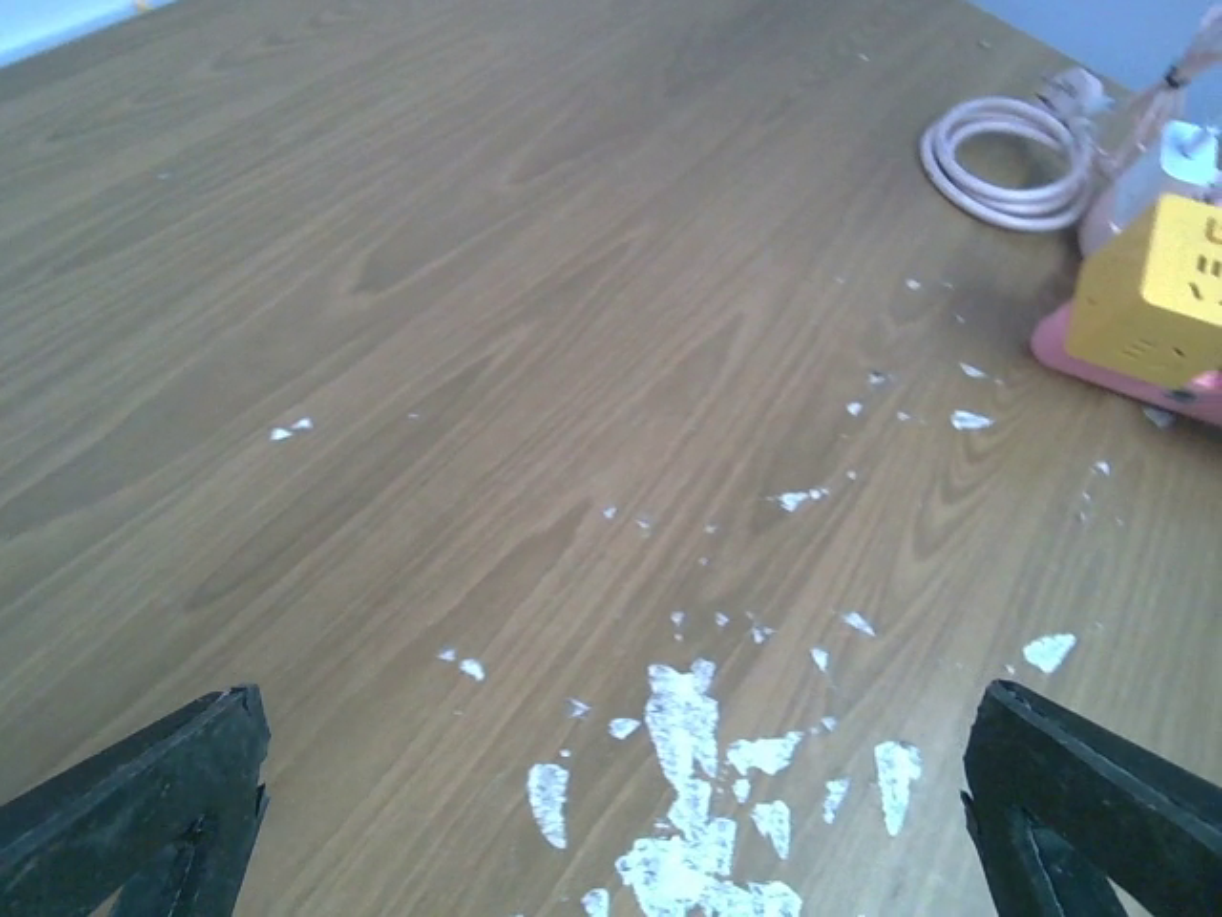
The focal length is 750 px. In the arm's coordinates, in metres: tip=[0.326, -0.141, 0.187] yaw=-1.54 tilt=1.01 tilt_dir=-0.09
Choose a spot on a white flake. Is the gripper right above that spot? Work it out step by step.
White flake: at (898, 759)
Going straight down, the gripper lands at: (519, 851)
Error right in the picture ≈ 0.141 m
Error up in the picture ≈ 0.032 m
Picture right, in the arm's axes = (cos(yaw), sin(yaw)) = (cos(-1.54), sin(-1.54)) = (0.031, -1.000)
Picture up, in the arm's axes = (-sin(yaw), cos(yaw)) = (1.000, 0.031)
Move = error right × picture right + error up × picture up = 0.141 × (0.031, -1.000) + 0.032 × (1.000, 0.031) = (0.036, -0.140) m
New position = tip + move = (0.326, -0.141) + (0.036, -0.140) = (0.362, -0.281) m
Length of the move = √(0.036² + (-0.140)²) = 0.145 m
Lined up (within 0.02 m)? 0.145 ≥ 0.02, so no
